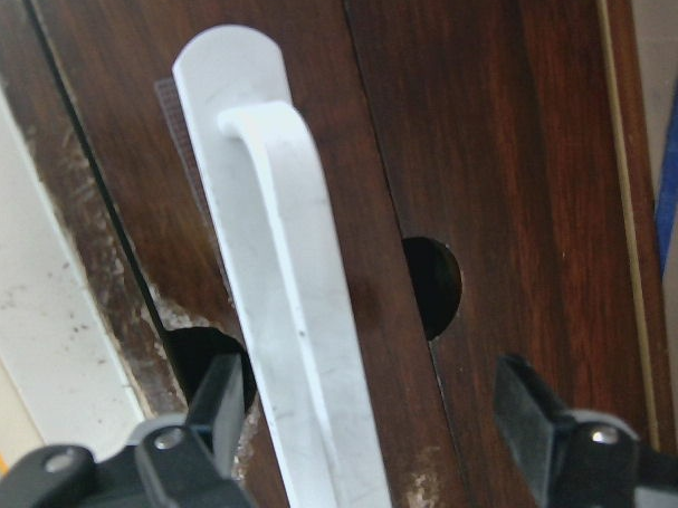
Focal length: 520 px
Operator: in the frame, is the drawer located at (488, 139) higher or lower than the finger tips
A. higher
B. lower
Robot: A
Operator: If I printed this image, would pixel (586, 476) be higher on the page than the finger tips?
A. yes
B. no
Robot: B
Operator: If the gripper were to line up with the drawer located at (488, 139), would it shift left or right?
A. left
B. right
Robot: B
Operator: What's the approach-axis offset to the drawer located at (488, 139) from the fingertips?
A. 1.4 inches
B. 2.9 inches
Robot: A
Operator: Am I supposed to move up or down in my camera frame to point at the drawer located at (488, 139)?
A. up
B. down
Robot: A
